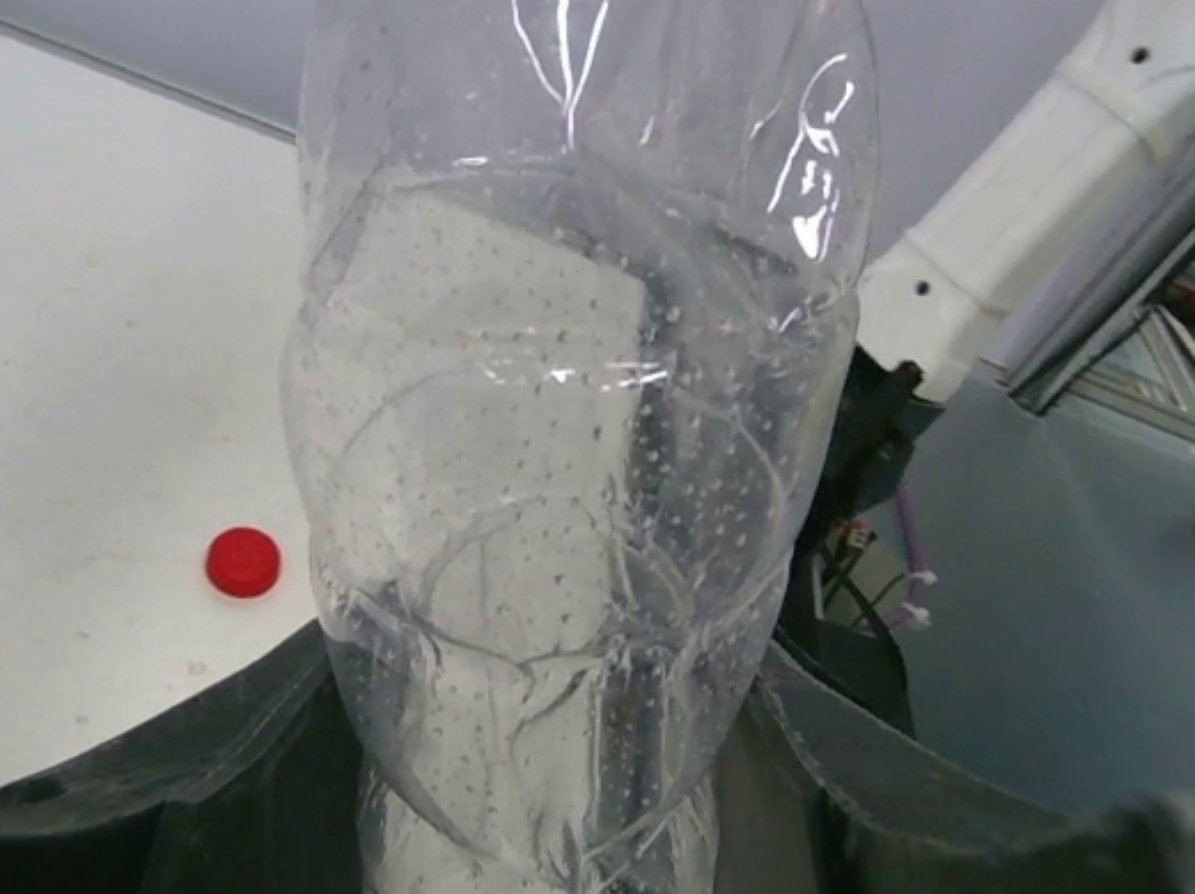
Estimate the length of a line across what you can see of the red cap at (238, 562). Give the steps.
True size ≈ 3.1 cm
Opposite edges: (207, 562), (280, 562)
Apparent size = 280 - 207 = 73 px
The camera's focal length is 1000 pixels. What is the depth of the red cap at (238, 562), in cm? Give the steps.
Distance = focal length · true size / apparent size = 1000 · 3.1 / 73 = 42.5 cm
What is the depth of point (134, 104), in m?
0.646
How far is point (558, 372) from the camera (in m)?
0.084
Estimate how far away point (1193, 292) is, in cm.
126.7
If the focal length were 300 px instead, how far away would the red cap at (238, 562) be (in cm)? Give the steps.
Distance = focal length · true size / apparent size = 300 · 3.1 / 73 = 12.7 cm
